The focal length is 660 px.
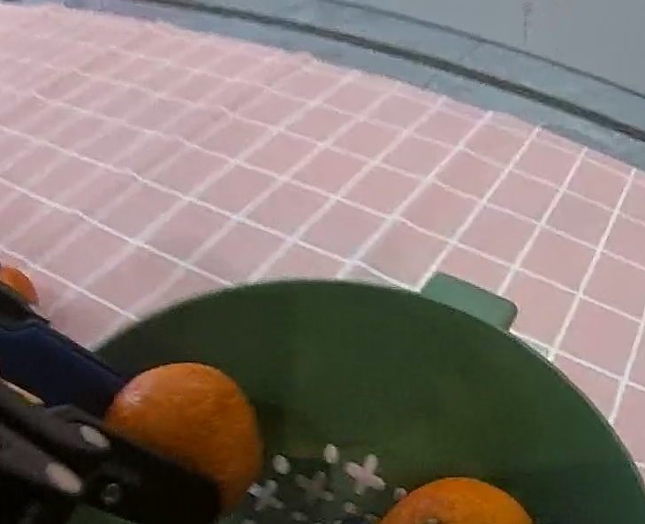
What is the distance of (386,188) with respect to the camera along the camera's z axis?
0.40m

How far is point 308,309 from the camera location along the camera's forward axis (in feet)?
0.74

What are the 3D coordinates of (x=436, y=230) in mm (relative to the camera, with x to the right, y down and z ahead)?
(64, -18, 371)

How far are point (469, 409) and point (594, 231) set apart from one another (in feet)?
0.68

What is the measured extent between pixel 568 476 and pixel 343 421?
9.0 cm

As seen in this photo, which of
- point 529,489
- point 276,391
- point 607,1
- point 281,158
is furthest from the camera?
point 607,1

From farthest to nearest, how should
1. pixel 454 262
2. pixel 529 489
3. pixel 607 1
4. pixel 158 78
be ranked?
1. pixel 607 1
2. pixel 158 78
3. pixel 454 262
4. pixel 529 489

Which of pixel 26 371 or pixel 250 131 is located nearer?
pixel 26 371

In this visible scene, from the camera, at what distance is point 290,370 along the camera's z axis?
9.28 inches

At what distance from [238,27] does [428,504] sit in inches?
65.85

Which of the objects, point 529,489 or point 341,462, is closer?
point 529,489

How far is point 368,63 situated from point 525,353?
1361 mm

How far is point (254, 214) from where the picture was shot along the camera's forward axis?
381 millimetres

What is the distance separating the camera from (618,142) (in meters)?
1.26

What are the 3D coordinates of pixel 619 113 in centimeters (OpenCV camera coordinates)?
(64.6, -35.5, 136.2)

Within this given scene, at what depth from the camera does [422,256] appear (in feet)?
1.16

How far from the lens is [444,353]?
0.715 ft

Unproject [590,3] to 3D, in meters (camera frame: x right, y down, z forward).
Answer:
(0.584, -0.626, 1.376)

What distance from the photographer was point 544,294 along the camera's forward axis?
0.33m

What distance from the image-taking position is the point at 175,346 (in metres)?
0.22

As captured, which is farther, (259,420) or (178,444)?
(259,420)

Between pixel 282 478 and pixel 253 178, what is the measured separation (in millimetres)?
210

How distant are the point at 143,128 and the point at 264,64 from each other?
0.12m
